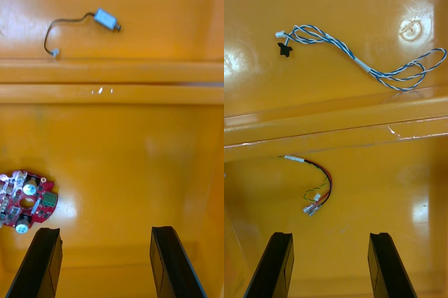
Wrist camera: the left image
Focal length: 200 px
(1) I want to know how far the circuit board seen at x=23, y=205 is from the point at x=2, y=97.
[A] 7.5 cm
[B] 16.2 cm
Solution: B
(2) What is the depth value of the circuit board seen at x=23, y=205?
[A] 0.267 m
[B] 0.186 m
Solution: A
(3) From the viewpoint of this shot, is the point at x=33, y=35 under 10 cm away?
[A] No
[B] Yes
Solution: A
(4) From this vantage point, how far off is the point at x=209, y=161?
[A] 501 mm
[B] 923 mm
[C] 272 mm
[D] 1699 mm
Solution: C
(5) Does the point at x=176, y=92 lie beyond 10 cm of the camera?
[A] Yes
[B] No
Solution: A
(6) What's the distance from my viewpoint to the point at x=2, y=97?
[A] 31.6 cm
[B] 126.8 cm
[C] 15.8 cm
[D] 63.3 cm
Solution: C
